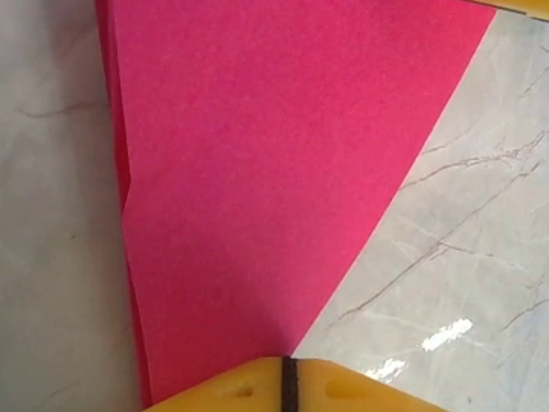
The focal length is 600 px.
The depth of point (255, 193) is 0.084 m.
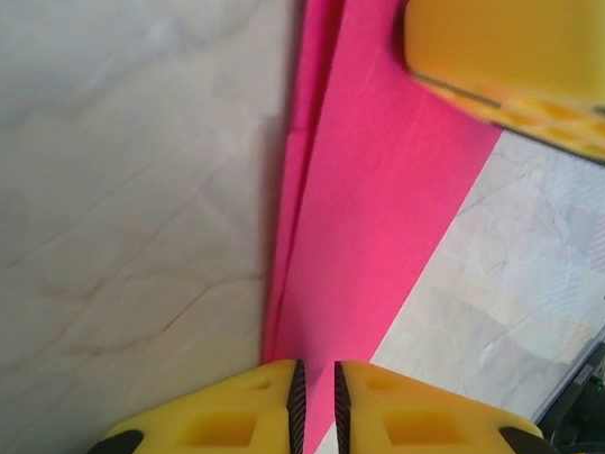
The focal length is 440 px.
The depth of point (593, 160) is 0.111 m.
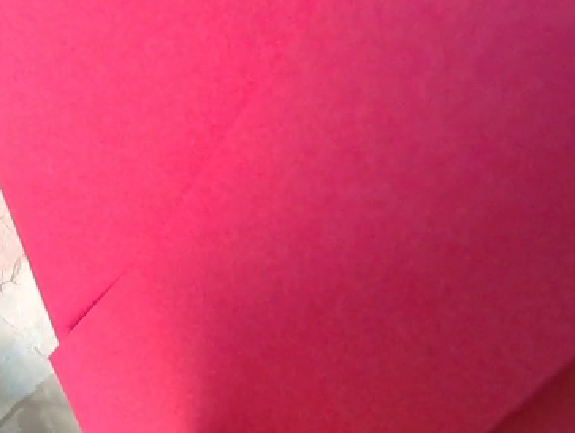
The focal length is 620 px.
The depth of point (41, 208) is 0.078 m.
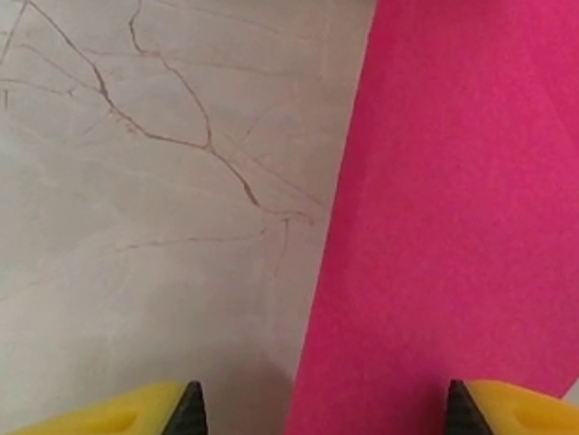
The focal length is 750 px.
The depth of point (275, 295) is 0.113 m.
